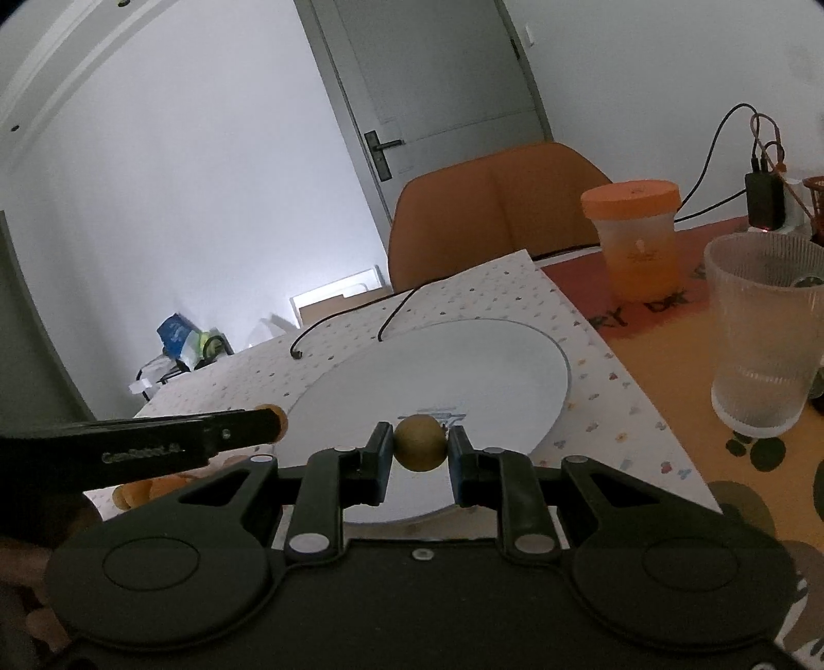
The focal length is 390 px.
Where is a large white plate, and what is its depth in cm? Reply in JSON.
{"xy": [493, 378], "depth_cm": 28.0}
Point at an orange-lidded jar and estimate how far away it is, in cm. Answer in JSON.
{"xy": [633, 215], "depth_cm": 28.2}
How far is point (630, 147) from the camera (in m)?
0.908
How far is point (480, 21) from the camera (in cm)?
122.9
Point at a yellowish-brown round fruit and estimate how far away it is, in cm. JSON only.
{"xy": [418, 436], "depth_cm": 12.5}
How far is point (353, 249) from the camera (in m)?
1.694
